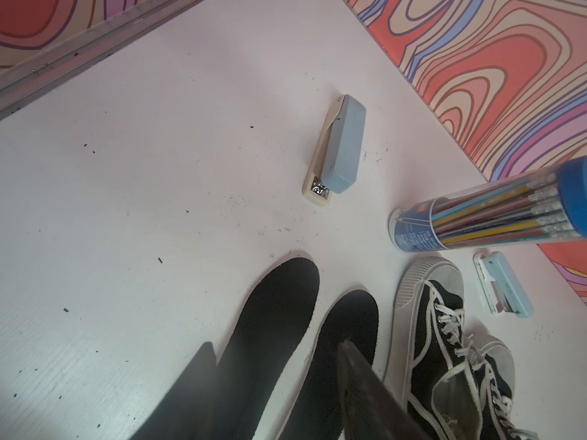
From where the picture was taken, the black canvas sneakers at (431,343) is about 13 inches away.
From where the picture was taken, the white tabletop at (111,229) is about 9 inches away.
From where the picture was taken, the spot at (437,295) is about 14 inches away.
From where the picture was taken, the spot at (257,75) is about 13 inches away.
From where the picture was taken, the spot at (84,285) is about 8 inches away.
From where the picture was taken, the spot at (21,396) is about 7 inches away.
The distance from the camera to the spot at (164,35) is 11 inches.
